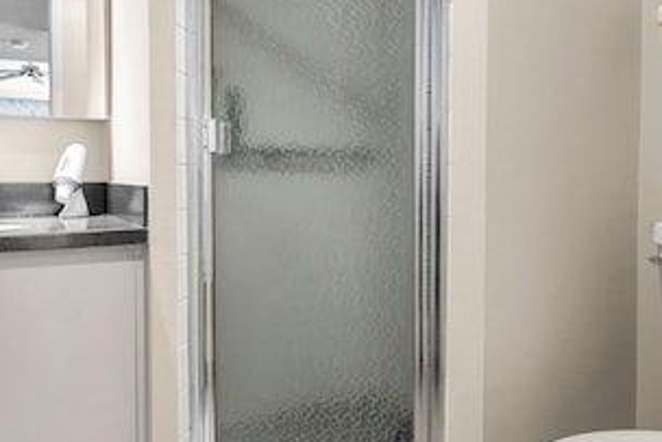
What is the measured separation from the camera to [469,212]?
1.33 metres

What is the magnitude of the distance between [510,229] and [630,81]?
588 millimetres

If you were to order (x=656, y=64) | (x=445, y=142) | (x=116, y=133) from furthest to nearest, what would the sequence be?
1. (x=116, y=133)
2. (x=656, y=64)
3. (x=445, y=142)

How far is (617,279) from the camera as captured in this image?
5.37ft

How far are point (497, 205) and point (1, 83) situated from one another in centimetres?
157

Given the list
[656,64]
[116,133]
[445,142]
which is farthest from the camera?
[116,133]

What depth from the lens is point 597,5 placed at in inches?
60.0

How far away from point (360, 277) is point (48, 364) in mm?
806

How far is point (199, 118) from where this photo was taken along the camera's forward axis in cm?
157

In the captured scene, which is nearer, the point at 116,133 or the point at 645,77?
the point at 645,77

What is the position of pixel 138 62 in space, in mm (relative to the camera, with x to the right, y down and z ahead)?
(-539, -443, 1643)

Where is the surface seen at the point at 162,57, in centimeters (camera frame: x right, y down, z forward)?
(-43, -41, 150)

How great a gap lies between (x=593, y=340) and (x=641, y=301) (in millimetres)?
224

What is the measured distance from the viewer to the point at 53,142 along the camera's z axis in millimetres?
1999

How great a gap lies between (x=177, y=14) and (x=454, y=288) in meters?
0.94

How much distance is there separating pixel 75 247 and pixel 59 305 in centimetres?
15

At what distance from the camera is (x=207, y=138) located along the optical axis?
5.14 feet

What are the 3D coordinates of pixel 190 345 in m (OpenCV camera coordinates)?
(-0.37, 0.32, 1.60)

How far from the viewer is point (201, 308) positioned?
160 cm

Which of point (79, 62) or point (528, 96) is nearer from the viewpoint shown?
point (528, 96)

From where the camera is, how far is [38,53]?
1.92 meters

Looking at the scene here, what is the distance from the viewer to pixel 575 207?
151cm

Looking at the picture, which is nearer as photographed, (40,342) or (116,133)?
(40,342)
